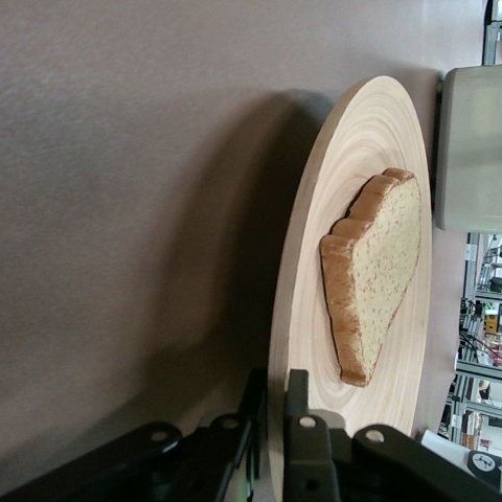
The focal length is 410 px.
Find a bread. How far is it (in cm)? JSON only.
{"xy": [370, 246], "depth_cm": 24.3}
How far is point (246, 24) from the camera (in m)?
0.180
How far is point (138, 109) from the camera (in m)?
0.134
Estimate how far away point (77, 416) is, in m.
0.124
